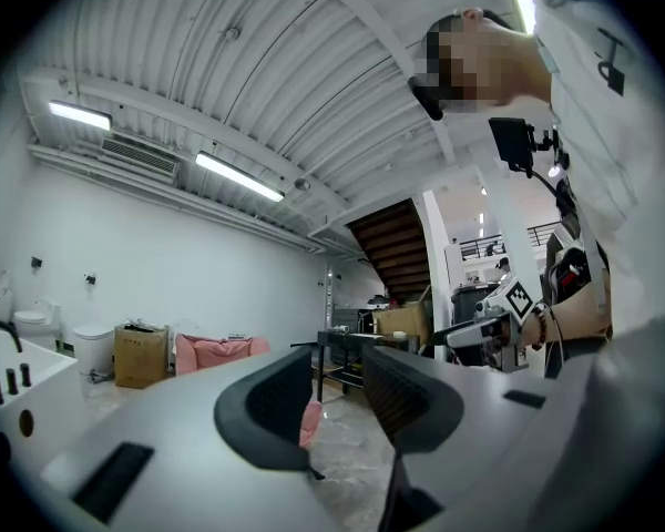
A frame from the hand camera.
Measured from the camera, pixel column 227, row 286 is 2.59m away.
The photo places pixel column 379, row 248 at a depth of 3.32m.
Comparing how far pixel column 387, row 175 and pixel column 267, row 119 are from the camera, the farther is pixel column 387, row 175.
Between pixel column 304, row 272 and pixel column 256, row 249, the one closer to the camera is pixel column 256, row 249.
The camera is separated from pixel column 304, row 331 by 3.50m.
distance from pixel column 304, row 272 to pixel column 304, row 331 is roughly 1.36m
